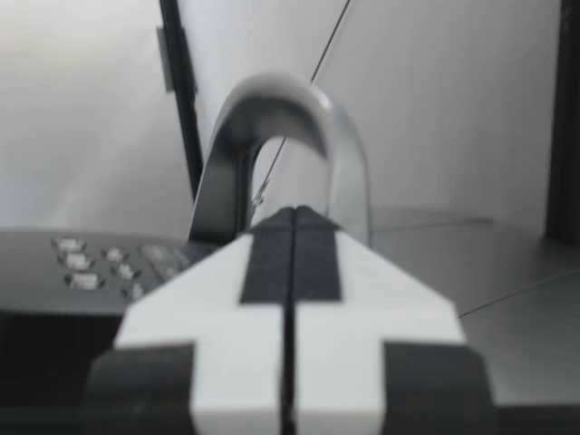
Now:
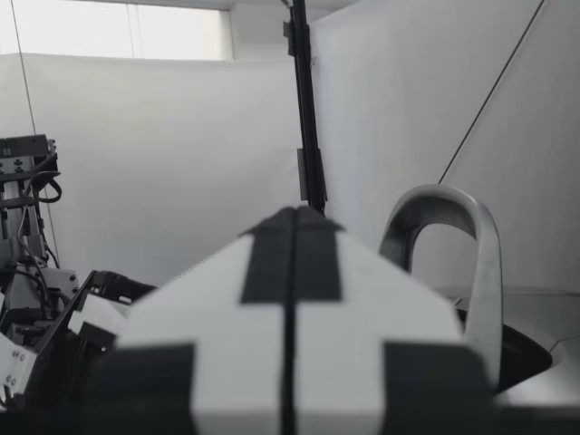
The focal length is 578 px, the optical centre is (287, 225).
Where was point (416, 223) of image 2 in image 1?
[251, 138]
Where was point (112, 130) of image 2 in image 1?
out of view
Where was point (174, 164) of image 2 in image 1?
[5, 49]
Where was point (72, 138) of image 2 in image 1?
out of view
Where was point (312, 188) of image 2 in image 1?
[178, 78]
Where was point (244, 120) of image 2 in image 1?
out of view
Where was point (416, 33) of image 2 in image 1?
out of view
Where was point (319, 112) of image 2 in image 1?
out of view
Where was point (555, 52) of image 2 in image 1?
out of view
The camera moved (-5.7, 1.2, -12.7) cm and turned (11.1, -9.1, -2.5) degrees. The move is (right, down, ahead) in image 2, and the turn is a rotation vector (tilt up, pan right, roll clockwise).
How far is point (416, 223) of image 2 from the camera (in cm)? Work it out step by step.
In image 1: (251, 138)
Lens distortion: small
Without the rotation = (251, 138) rotated by (-11.1, 9.1, 2.5) degrees = (345, 251)
Shift in x = 345 - 416 = -71 px
Pixels from centre = 345 - 287 = 58 px
Depth = (focal length * move right - pixels from centre * move ahead) / shift = (578 * (-5.7) - 58 * (-12.7)) / (-71) = (-3294.6 - (-736.6)) / (-71) = -2558 / (-71) = 36.0 cm
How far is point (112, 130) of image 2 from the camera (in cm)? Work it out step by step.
In image 1: out of view, so can't triangulate
Depth by eye ≈ 103.7 cm
